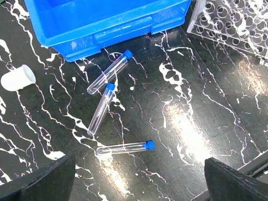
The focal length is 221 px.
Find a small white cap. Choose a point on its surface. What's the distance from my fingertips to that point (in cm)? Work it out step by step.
Where the fingertips would meet: pixel (141, 161), depth ~ 14.9 cm
Small white cap: pixel (17, 78), depth ~ 31.3 cm
Ahead = object depth - fingertip depth = 31.3 - 14.9 = 16.4 cm
Right of the fingertips ~ -17.9 cm
Down from the fingertips ~ -9.7 cm
Straight-line distance = sqrt(ahead**2 + right**2 + down**2) = sqrt(16.4**2 + (-17.9)**2 + (-9.7)**2) = 26.1 cm
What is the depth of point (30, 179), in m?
0.095
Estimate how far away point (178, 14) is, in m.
0.302
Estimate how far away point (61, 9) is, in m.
0.329
